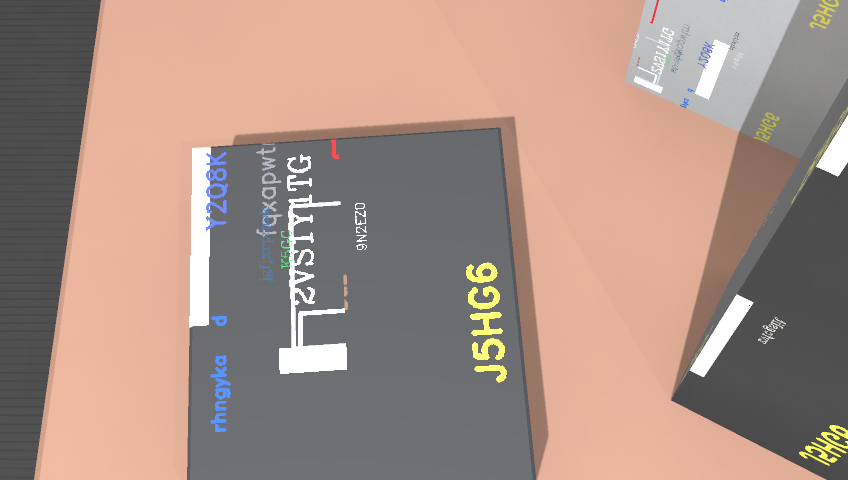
How far off is point (x=246, y=162) from whoever took this picture? Tell me briefly.
By my estimate, point (x=246, y=162) is 10.8 inches from the camera.
How far off is point (x=405, y=386) from whoever took this picture? Tell me briefly.
Point (x=405, y=386) has a depth from the camera of 9.9 inches.
How far is point (x=438, y=136) from me, looking through this camera? Tell me briefly.
Along the camera's viewing axis, point (x=438, y=136) is 10.9 inches out.
